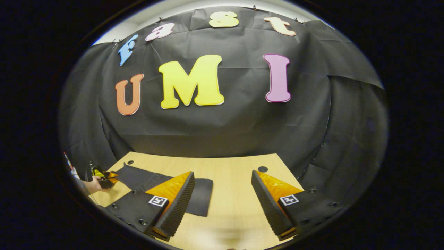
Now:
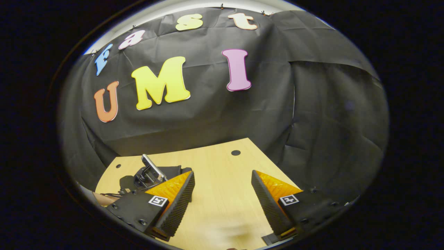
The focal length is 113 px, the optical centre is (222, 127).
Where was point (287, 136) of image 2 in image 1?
[314, 155]
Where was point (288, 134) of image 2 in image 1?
[316, 154]
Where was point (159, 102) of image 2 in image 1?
[187, 103]
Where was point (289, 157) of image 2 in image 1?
[310, 175]
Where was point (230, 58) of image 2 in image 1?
[271, 64]
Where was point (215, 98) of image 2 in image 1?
[251, 107]
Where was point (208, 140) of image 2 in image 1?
[235, 151]
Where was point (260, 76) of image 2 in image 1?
[299, 89]
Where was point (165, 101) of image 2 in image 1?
[195, 103]
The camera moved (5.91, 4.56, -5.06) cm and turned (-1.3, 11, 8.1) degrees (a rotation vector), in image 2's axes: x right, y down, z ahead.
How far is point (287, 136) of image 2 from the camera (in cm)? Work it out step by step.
Same point in image 1: (314, 155)
Lens distortion: too large to triangulate
Estimated depth ~ 70.7 cm
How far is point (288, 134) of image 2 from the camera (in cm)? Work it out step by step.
Same point in image 1: (316, 154)
Lens distortion: too large to triangulate
Estimated depth ~ 69.9 cm
